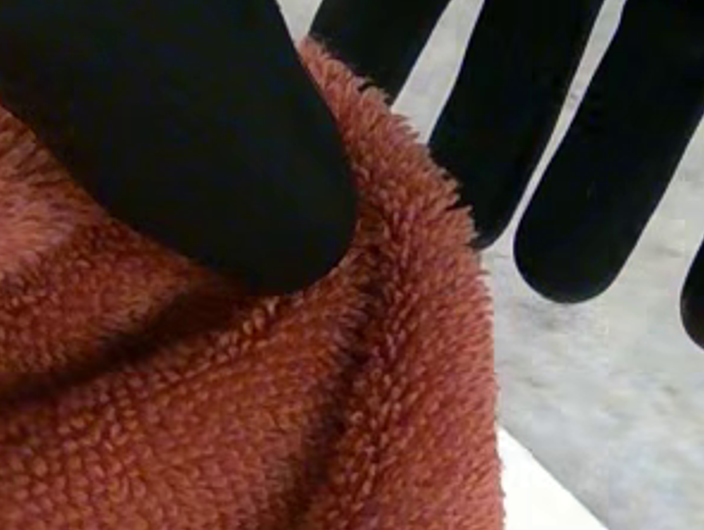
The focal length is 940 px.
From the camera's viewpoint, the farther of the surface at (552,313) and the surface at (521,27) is the surface at (552,313).
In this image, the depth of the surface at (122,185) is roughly 73 millimeters.
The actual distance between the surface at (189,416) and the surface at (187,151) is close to 28 millimeters.
